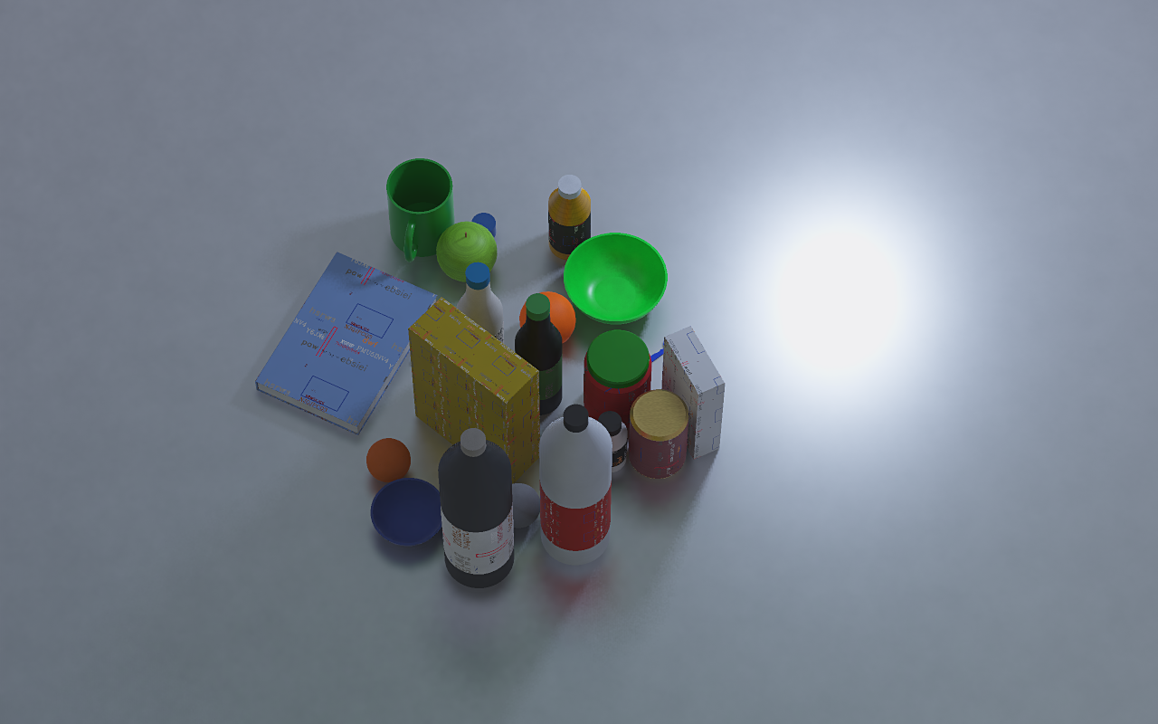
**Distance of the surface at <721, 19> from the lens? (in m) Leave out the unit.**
4.41

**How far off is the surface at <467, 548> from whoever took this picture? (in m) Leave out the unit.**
3.88

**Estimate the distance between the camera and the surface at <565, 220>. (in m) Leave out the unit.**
4.13

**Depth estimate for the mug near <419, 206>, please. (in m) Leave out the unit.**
4.25

